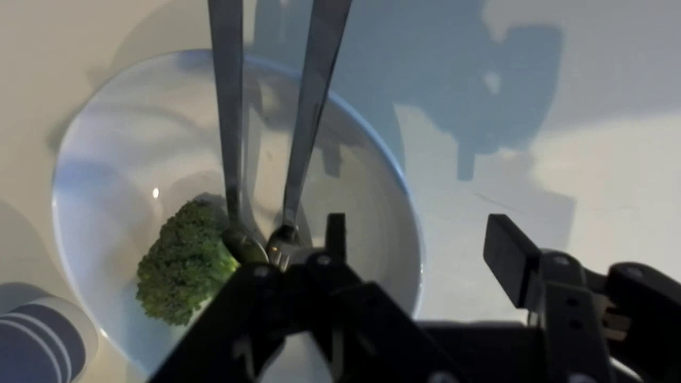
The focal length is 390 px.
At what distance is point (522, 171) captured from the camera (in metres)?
0.201

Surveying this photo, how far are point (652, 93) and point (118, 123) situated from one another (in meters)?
0.255

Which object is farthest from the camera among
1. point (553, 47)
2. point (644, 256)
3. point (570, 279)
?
point (644, 256)

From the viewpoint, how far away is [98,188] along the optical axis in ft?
0.661

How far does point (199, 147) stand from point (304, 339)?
0.136 meters

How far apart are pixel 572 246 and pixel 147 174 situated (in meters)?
0.239

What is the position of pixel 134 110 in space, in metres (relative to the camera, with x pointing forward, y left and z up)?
(0.194, 0.104, 0.041)

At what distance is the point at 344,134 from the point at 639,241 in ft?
0.531

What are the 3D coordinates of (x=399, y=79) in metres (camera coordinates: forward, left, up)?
(0.197, -0.028, 0.057)

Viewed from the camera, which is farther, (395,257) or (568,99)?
(395,257)

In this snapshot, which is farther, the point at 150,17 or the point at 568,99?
the point at 150,17

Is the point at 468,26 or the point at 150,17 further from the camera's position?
the point at 150,17

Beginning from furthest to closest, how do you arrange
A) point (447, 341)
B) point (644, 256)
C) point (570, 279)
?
point (644, 256) → point (570, 279) → point (447, 341)

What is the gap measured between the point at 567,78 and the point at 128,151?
223 millimetres

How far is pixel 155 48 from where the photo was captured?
21.4 cm

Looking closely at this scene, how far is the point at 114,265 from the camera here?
21.1 centimetres

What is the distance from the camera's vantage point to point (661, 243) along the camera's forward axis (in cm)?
20.0

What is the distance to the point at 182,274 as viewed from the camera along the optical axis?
0.633 ft

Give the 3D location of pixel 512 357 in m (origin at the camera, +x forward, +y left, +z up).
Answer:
(0.086, -0.037, -0.036)

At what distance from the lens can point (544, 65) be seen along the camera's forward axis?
0.185 m

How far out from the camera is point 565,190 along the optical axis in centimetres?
20.0

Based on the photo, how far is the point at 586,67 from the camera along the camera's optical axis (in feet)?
0.598

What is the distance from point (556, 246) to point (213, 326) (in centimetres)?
18.5
